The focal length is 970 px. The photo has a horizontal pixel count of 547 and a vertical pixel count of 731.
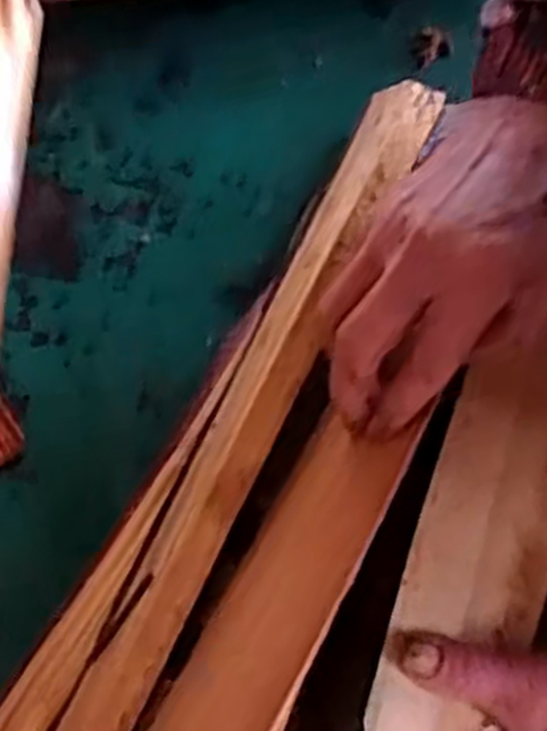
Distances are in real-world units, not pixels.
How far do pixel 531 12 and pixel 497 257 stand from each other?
0.10 meters

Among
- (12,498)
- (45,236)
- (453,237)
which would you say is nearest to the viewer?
(453,237)

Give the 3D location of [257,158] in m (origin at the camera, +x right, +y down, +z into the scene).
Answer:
(-0.010, -0.126, 0.620)

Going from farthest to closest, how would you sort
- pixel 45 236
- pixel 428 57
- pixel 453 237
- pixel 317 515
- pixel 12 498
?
pixel 428 57 → pixel 45 236 → pixel 12 498 → pixel 317 515 → pixel 453 237

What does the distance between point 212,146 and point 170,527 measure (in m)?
0.27

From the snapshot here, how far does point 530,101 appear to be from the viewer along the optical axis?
0.40 metres

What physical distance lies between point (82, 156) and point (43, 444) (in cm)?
18.7

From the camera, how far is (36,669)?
18.23 inches

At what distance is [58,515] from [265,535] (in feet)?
0.46

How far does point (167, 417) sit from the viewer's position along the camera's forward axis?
1.757ft

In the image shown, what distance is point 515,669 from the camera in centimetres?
41.6

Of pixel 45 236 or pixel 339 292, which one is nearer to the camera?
pixel 339 292

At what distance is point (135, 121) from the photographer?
62.6 cm

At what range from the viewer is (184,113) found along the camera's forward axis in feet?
2.07

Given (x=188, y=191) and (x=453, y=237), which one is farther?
(x=188, y=191)

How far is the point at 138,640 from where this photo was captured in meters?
0.42

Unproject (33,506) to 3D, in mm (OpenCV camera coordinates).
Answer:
(-131, 77, 520)

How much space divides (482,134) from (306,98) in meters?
0.26

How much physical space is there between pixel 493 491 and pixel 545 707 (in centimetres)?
10.0

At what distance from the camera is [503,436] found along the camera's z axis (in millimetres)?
460

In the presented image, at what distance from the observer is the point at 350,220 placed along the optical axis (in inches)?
19.16

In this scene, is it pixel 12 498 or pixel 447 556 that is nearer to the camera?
pixel 447 556

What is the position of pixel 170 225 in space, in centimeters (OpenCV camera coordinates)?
(-6.2, -8.2, 59.3)
